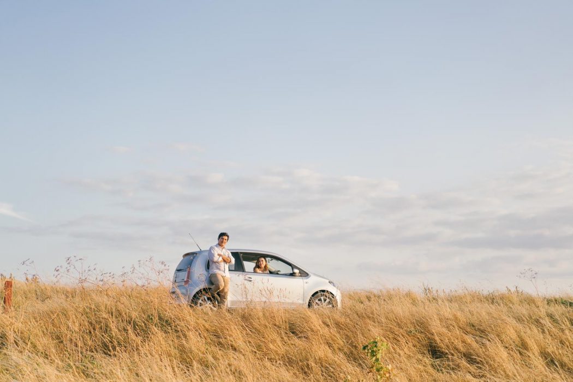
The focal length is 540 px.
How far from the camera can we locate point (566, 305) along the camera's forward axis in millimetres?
16578

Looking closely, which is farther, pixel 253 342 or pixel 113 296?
pixel 113 296

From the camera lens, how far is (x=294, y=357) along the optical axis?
31.4 feet

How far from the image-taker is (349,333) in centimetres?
1064

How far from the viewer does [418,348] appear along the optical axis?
34.1 feet

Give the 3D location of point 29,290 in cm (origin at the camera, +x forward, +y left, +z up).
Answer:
(1911, 915, -355)

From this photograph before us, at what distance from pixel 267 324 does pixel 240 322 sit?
1.84 feet

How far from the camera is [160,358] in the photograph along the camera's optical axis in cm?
941

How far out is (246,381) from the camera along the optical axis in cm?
812

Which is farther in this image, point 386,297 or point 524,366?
point 386,297

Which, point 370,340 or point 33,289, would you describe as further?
point 33,289

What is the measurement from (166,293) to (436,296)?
998 centimetres

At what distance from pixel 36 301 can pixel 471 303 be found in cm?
1330

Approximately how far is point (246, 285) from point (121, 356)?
4280 millimetres

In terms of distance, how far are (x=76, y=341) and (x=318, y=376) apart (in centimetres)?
488

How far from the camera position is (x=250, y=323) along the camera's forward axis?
11219 mm

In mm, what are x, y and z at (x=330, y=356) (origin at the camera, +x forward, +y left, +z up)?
(9359, -777, -2882)

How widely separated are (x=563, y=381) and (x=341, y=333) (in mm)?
3983

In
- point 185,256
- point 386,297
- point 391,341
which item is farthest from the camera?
point 386,297

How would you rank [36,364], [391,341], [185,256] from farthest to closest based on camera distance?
[185,256] → [391,341] → [36,364]

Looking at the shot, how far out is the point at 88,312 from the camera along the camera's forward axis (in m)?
11.6

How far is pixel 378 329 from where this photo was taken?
10742 millimetres

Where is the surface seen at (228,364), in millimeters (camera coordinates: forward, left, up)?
(9164, 994, -2971)
